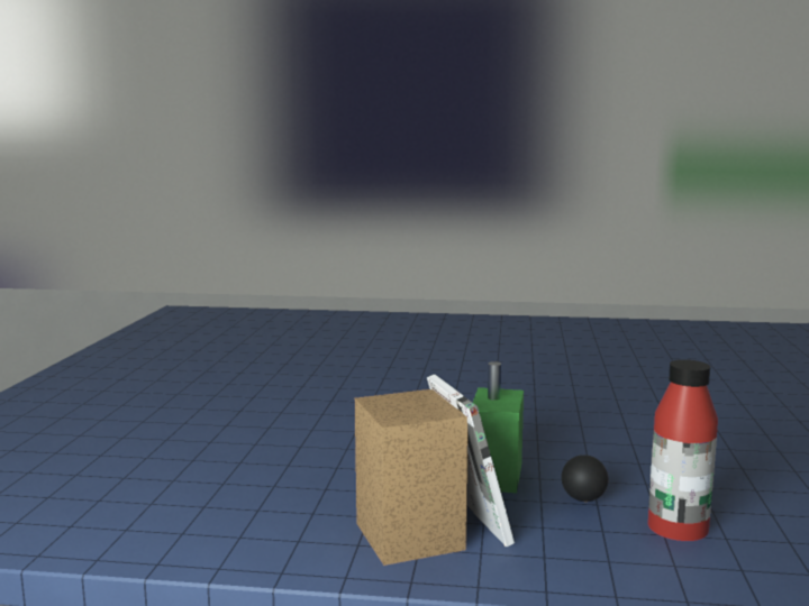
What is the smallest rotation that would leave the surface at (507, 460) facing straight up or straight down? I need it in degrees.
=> 90
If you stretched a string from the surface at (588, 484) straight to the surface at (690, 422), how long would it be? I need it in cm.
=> 11.0
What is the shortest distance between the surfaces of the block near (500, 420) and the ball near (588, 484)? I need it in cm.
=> 3.8
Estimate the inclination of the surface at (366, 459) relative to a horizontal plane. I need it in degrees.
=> 90
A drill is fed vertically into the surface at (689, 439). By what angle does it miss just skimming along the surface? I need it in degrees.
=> 1
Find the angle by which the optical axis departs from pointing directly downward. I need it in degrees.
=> 78
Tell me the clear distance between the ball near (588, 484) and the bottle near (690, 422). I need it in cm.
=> 3.9
